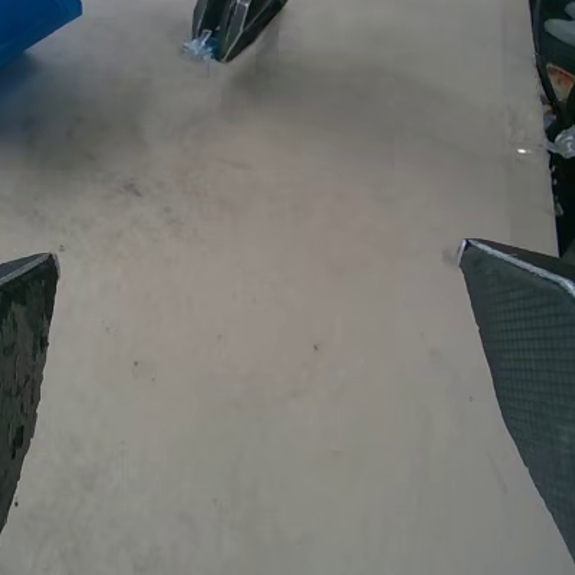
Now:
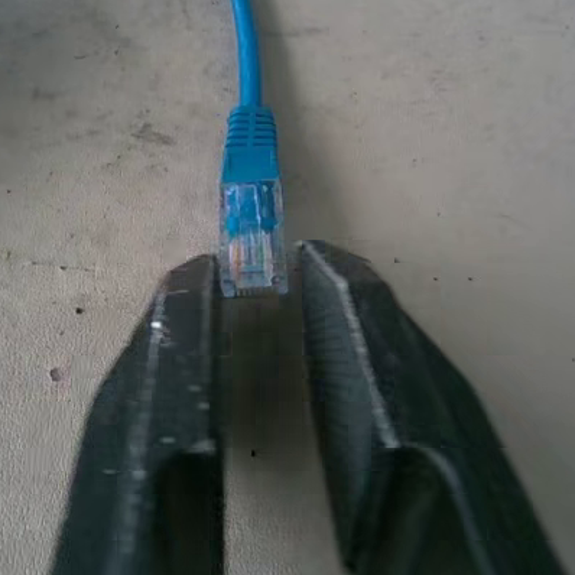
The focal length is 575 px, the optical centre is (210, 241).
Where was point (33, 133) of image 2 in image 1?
[77, 172]
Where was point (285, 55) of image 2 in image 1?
[221, 172]
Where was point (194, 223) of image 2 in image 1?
[132, 233]
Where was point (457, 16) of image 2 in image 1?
[331, 180]
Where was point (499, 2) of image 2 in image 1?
[361, 179]
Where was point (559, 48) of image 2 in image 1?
[382, 213]
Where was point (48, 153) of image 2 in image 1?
[79, 182]
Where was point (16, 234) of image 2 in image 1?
[48, 212]
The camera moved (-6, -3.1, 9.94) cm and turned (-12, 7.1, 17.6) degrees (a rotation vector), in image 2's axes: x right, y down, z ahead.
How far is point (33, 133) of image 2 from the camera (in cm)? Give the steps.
In image 1: (77, 172)
Lens distortion: small
Corrected for the turn = (77, 172) rotated by (12, -7.1, -17.6) degrees = (-43, 101)
Disparity in x = -43 - 33 = -76 px
Pixels from centre = -43 - 210 = -253 px
Depth = (focal length · move right - pixels from centre · move ahead) / disparity = (575 · (-6) - (-253) · 9.94) / (-76) = (-3450 - (-2514.82)) / (-76) = -935.18 / (-76) = 12.3 cm
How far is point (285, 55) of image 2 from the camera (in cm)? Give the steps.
In image 1: (221, 172)
Lens distortion: small
Corrected for the turn = (221, 172) rotated by (12, -7.1, -17.6) degrees = (107, 57)
Disparity in x = 107 - 285 = -178 px
Pixels from centre = 107 - 210 = -103 px
Depth = (focal length · move right - pixels from centre · move ahead) / disparity = (575 · (-6) - (-103) · 9.94) / (-178) = (-3450 - (-1023.82)) / (-178) = -2426.18 / (-178) = 13.6 cm
